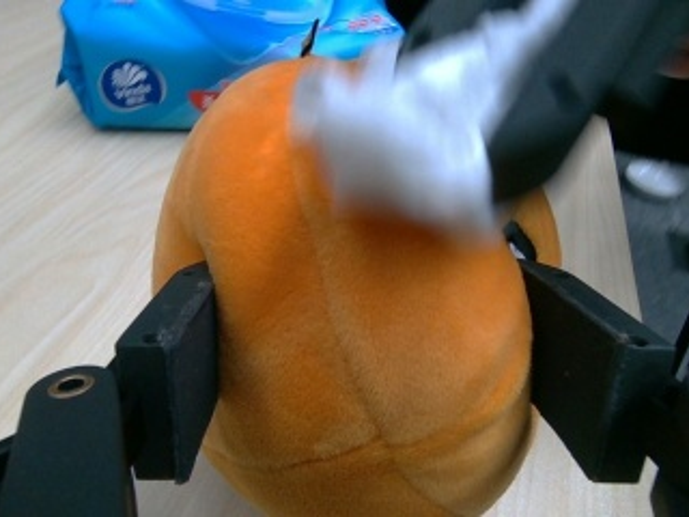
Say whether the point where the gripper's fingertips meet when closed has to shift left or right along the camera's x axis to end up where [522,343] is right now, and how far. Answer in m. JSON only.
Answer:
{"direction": "right", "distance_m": 0.024}

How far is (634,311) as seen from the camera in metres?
0.216

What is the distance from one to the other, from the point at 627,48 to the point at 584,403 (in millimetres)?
52

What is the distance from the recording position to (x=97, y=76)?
0.250 meters

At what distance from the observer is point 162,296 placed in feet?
0.245

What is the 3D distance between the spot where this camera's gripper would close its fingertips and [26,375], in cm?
13.5

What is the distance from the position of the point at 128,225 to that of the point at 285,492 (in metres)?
0.183

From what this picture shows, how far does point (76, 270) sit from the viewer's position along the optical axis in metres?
0.201

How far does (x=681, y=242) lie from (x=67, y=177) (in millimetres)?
1484

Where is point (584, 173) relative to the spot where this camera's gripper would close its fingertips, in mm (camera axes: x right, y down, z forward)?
(143, -60, 181)

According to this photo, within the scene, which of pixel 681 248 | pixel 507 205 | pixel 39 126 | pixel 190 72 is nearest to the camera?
pixel 507 205

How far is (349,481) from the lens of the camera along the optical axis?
0.073 m

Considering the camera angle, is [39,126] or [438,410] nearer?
[438,410]

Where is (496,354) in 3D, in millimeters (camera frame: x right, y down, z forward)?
(23, 15, 72)

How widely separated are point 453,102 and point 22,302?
0.652ft

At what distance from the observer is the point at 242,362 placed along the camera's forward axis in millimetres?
77

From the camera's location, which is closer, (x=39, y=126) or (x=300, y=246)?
(x=300, y=246)

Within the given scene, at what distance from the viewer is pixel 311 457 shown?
7.3 centimetres

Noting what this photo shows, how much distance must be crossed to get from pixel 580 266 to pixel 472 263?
18.9 centimetres

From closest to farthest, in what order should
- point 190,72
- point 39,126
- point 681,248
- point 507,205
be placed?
1. point 507,205
2. point 190,72
3. point 39,126
4. point 681,248

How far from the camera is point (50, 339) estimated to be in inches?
6.90

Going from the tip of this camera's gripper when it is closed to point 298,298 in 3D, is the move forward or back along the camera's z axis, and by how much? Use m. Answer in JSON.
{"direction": "back", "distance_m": 0.042}

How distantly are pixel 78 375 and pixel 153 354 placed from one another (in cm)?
1.2

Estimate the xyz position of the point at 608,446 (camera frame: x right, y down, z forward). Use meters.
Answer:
(0.039, 0.028, 0.071)

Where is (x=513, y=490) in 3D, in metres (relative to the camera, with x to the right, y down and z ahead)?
(0.055, 0.075, 0.153)

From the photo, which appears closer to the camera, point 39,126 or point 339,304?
point 339,304

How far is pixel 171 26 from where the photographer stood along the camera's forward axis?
24.6cm
